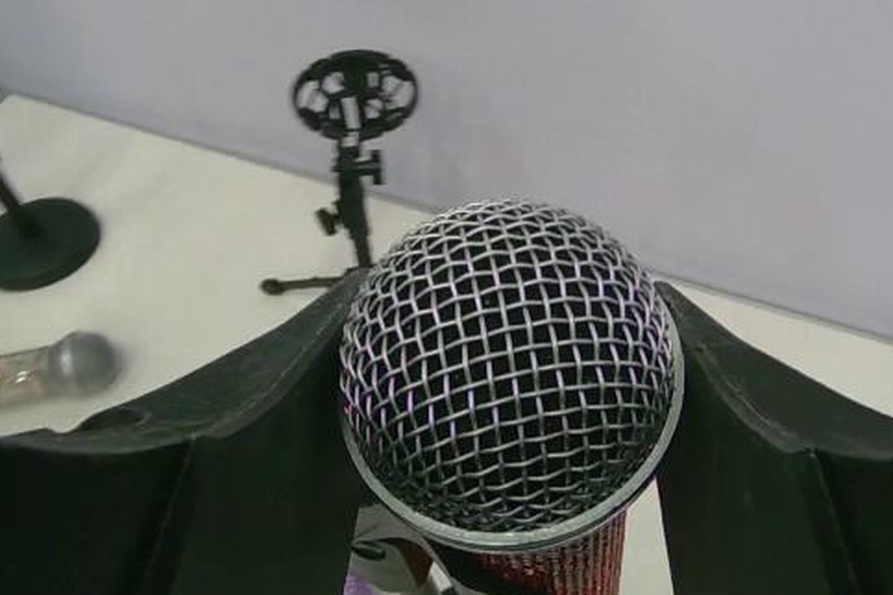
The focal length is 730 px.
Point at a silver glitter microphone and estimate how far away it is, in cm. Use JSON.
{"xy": [80, 364], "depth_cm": 56.0}
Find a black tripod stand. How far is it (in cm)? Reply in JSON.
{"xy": [355, 95], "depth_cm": 56.0}
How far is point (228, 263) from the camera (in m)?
0.689
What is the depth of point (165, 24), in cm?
70.8
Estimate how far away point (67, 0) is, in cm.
73.3
